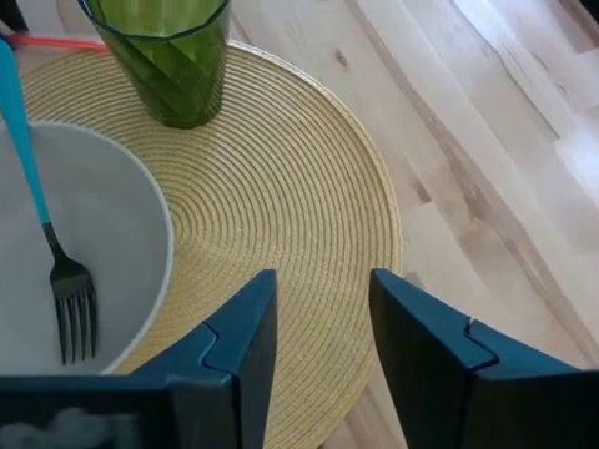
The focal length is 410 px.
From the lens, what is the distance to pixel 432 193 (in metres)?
0.338

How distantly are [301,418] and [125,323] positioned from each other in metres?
0.137

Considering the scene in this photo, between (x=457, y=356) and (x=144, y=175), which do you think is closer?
(x=457, y=356)

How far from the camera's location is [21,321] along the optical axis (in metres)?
0.269

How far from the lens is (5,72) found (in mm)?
234

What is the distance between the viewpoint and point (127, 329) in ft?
0.897

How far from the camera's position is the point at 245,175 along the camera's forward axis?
322 mm

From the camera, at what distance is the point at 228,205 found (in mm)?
313

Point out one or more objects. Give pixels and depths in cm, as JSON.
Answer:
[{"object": "fork", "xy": [73, 280], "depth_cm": 27.5}]

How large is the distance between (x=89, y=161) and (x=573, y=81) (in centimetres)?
43.4

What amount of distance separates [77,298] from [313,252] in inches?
6.63

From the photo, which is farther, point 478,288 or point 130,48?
point 478,288

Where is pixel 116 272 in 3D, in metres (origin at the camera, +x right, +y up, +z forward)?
(-0.129, -0.034, 0.284)

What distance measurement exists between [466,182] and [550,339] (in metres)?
0.138

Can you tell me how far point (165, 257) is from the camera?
9.29 inches

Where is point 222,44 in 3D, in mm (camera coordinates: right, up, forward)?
(-50, 117, 261)

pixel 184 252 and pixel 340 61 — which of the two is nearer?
pixel 184 252

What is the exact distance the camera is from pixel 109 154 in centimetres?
25.5
